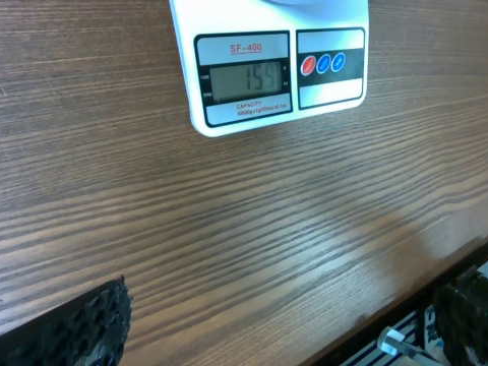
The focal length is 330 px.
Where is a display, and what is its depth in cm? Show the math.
Pixel: (241, 81)
Opposite edges: (244, 65), (247, 96)
Apparent size = √((247 − 244)² + (96 − 65)²) = 31 px
True size ≈ 2.0 cm
Distance = focal length × true size / apparent size = 330 × 2.0 / 31 = 21.3 cm
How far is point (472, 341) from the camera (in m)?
0.08
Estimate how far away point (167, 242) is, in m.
0.23
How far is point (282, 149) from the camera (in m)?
0.26
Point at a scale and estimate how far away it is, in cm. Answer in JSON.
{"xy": [275, 54], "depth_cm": 22.0}
